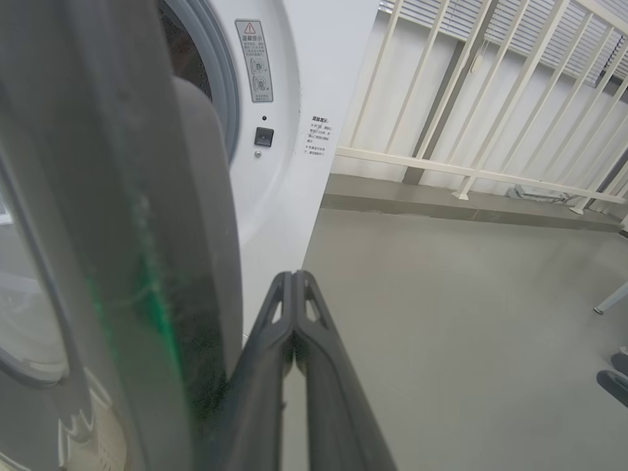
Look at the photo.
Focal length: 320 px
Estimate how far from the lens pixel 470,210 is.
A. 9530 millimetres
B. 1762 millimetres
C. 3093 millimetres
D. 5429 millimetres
B

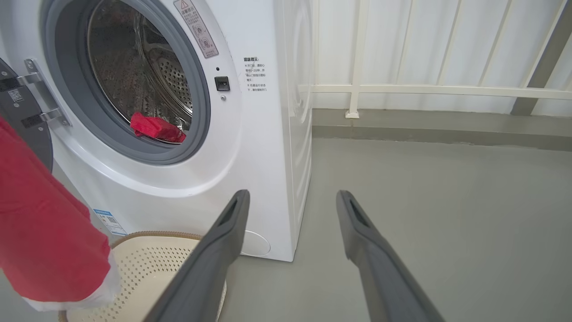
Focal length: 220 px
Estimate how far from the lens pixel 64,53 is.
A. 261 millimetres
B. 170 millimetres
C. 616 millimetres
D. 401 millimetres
D

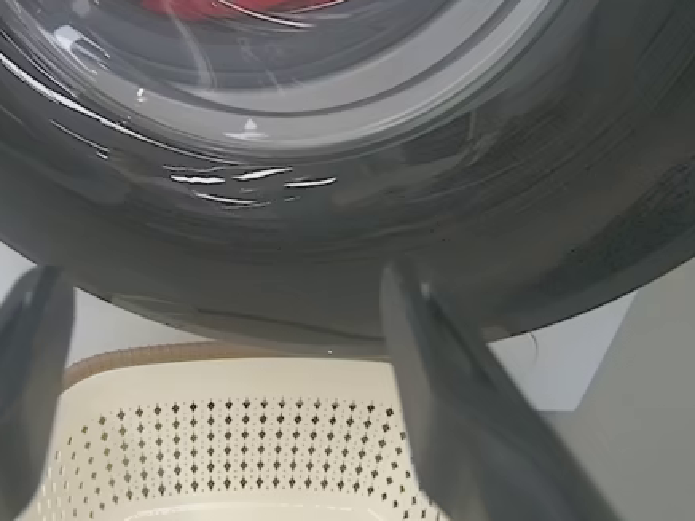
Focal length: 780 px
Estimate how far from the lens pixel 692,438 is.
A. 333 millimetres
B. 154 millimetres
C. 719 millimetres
C

